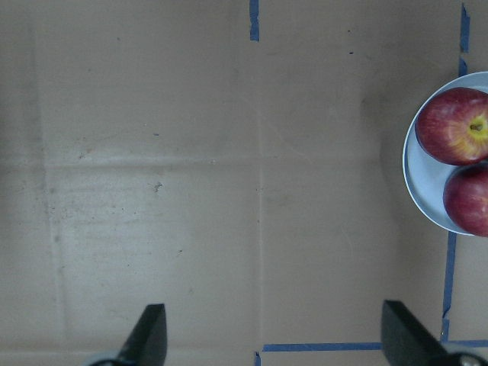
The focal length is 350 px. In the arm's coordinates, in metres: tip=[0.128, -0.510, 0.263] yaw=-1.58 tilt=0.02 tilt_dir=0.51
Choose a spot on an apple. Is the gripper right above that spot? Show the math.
Apple: at (451, 125)
Going straight down, the gripper lands at: (258, 215)
Gap right in the image ≈ 0.185 m
Gap up in the image ≈ 0.098 m
Image right, in the arm's axes = (cos(yaw), sin(yaw)) = (cos(-1.58), sin(-1.58)) = (-0.009, -1.000)
Image up, in the arm's axes = (-sin(yaw), cos(yaw)) = (1.000, -0.009)
Move = gap right × image right + gap up × image up = 0.185 × (-0.009, -1.000) + 0.098 × (1.000, -0.009) = (0.096, -0.186) m
Goal = tip + move = (0.128, -0.510) + (0.096, -0.186) = (0.224, -0.696) m
Length of the move = √(0.096² + (-0.186)²) = 0.209 m
Lined up (within 0.02 m)? 0.209 ≥ 0.02, so no
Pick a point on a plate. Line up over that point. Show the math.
Plate: at (425, 174)
Going straight down, the gripper lands at: (258, 215)
Gap right in the image ≈ 0.193 m
Gap up in the image ≈ 0.046 m
Image right, in the arm's axes = (cos(yaw), sin(yaw)) = (cos(-1.58), sin(-1.58)) = (-0.009, -1.000)
Image up, in the arm's axes = (-sin(yaw), cos(yaw)) = (1.000, -0.009)
Move = gap right × image right + gap up × image up = 0.193 × (-0.009, -1.000) + 0.046 × (1.000, -0.009) = (0.044, -0.193) m
Goal = tip + move = (0.128, -0.510) + (0.044, -0.193) = (0.172, -0.703) m
Length of the move = √(0.044² + (-0.193)²) = 0.198 m
Lined up to begin with (within 0.02 m)? 0.198 ≥ 0.02, so no
